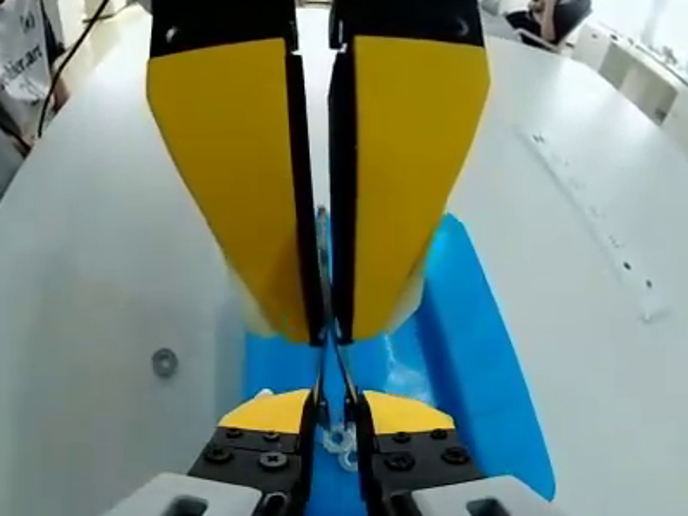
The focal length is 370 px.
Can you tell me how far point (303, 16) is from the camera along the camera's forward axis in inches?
23.01

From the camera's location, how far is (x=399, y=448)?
0.254 feet

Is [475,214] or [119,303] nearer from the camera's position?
[119,303]

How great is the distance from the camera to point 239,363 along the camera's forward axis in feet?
0.620

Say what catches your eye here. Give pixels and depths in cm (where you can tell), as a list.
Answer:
- thin metal tweezers (348, 374)
- container (479, 363): 17.7 cm
- loose washer (162, 363): 18.0 cm
- power strip (599, 227): 30.7 cm

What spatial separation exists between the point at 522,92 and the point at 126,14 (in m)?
3.966

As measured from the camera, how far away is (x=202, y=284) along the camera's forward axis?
21.5 centimetres

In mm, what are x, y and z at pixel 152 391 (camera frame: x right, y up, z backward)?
(-103, -74, -169)

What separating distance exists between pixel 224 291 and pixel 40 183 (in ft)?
0.737

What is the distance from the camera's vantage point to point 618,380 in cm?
20.4

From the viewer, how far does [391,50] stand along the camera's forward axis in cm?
4.5

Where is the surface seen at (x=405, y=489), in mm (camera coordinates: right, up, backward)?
(12, -48, -63)

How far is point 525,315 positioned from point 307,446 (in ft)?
0.664

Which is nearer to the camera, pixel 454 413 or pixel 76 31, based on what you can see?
pixel 454 413

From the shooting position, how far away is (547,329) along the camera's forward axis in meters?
0.227

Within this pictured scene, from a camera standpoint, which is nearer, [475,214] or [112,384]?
[112,384]

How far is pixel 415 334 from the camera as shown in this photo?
0.696 ft
